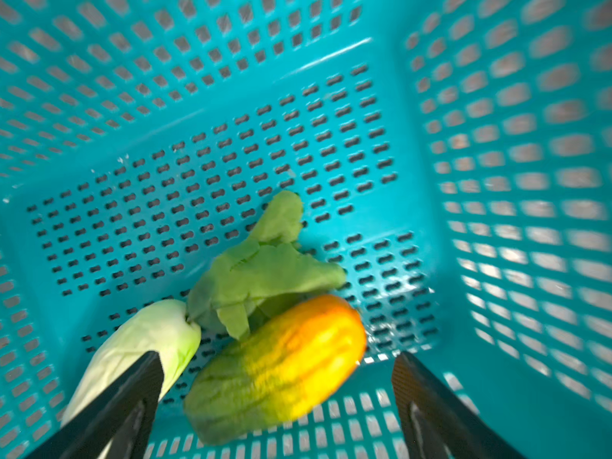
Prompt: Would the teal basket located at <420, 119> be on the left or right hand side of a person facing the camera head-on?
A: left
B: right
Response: A

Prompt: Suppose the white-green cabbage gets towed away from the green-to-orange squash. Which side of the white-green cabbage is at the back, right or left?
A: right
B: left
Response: A

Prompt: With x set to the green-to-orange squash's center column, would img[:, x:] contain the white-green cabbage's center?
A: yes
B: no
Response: B

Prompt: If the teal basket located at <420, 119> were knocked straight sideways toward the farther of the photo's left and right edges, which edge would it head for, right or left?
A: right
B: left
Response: B

